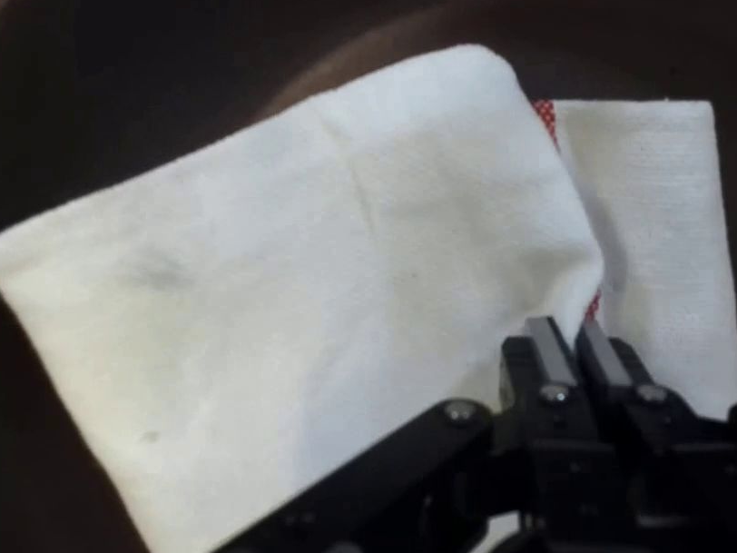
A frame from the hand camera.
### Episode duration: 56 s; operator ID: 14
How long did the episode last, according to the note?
56 seconds

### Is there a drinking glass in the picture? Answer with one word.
No

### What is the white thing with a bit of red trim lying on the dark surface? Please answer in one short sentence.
It is a folded cloth, like a kitchen towel.

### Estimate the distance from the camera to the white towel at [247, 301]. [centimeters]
About 17.3 centimetres.

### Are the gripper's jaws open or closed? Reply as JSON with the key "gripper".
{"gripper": "closed"}

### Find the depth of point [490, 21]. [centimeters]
18.1 centimetres from the camera.

